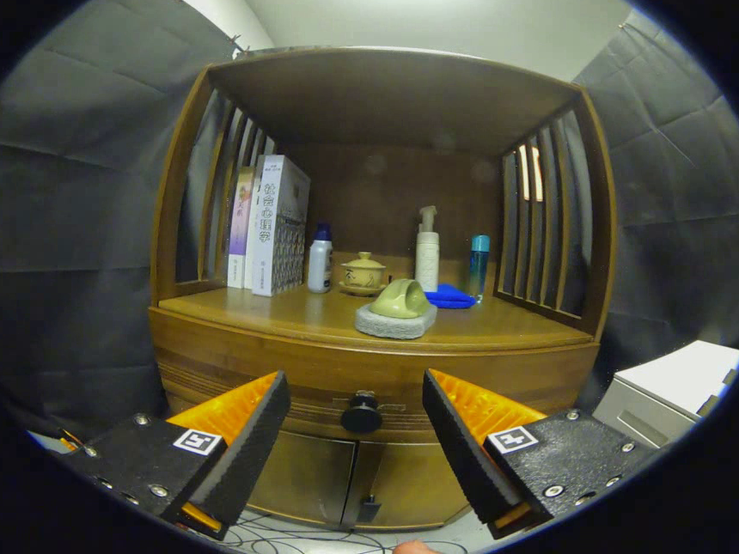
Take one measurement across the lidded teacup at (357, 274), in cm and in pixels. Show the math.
Actual span ~ 8.1 cm
Edge pixels: (340, 274), (387, 274)
Span in the image = 387 - 340 = 47 px
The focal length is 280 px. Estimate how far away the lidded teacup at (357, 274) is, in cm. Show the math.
Distance from the camera = focal length * actual span / span in the image = 280 * 8.1 / 47 = 48.3 cm
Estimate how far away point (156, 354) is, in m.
0.258
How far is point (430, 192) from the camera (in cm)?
58.8
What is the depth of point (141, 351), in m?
0.678
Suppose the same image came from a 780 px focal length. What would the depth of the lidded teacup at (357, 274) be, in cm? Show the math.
Distance from the camera = focal length * actual span / span in the image = 780 * 8.1 / 47 = 134.4 cm
